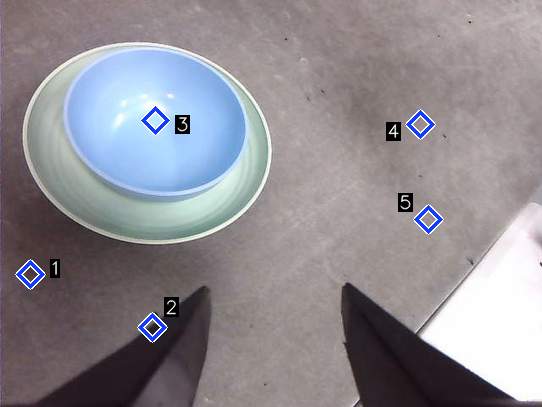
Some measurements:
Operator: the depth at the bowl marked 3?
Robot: ~35.4 cm
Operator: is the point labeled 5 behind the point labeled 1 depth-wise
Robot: yes
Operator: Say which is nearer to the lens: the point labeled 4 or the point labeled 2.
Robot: the point labeled 2
